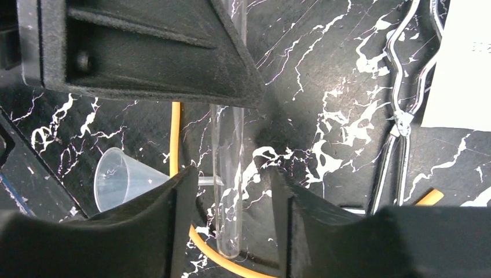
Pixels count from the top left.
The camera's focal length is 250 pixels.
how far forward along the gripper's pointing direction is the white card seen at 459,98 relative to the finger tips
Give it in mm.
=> about 47 mm
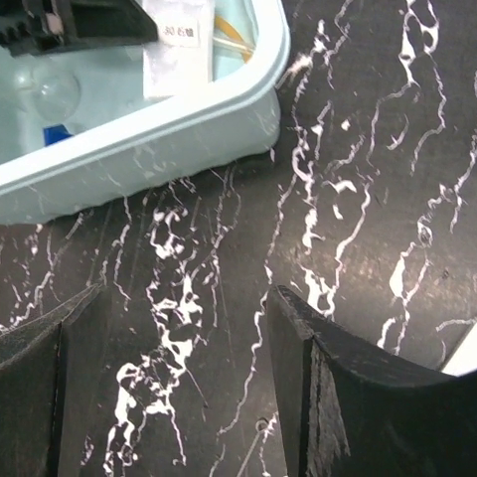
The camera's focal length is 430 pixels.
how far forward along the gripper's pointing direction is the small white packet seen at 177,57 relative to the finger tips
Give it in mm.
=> about 255 mm
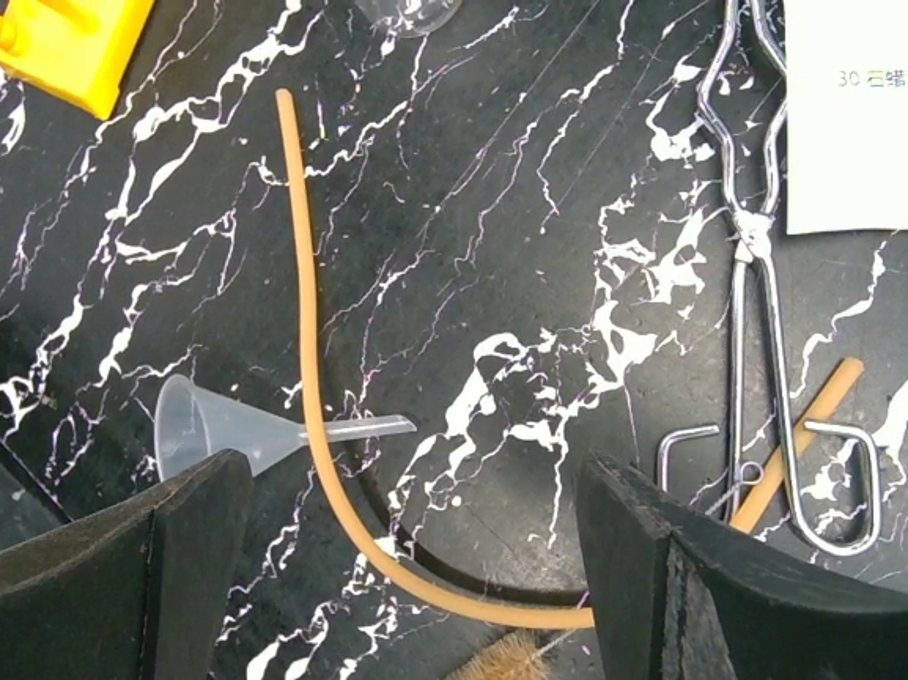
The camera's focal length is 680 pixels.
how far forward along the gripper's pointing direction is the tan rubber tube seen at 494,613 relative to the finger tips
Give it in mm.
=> about 21 mm
